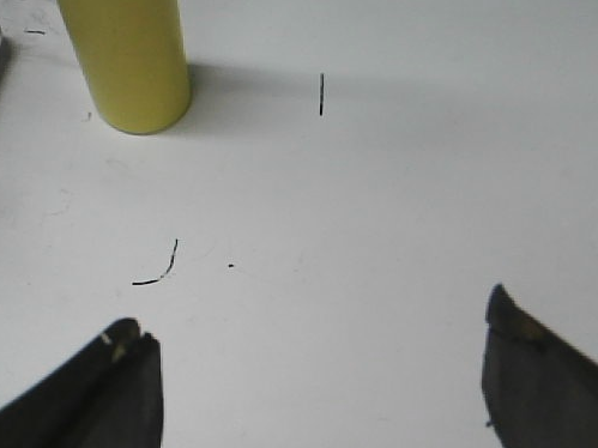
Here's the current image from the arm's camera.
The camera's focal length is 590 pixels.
For this photo, is point 500,28 or point 194,301 closer to the camera? -> Point 194,301
Give me the depth of point 438,249. (Unit: mm) -> About 369 mm
Q: distance between point 16,383 and point 438,249 in mm? -> About 249 mm
Find how much deeper point 442,218 is than point 16,383 in this image. (Unit: mm) -> About 64 mm
How far is point 430,226 from me, looking through this camera in mm? -> About 376 mm
What's the range from the camera to point 101,292 in mm? -> About 341 mm
What distance separates point 500,28 from point 194,301 in mm? -> About 320 mm
